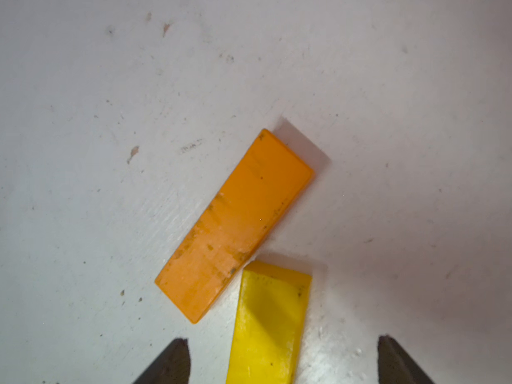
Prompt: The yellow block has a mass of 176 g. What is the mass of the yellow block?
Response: The yellow block has a mass of 176 g.

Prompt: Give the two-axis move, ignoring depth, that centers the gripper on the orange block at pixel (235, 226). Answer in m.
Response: left 0.025; up 0.020

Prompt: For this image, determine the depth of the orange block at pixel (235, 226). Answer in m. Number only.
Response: 0.125

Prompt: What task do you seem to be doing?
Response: Picking up coloured blocks

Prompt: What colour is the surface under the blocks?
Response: The surface is a pale greyish white.

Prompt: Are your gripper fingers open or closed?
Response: My gripper fingers are open, with a gap between them.

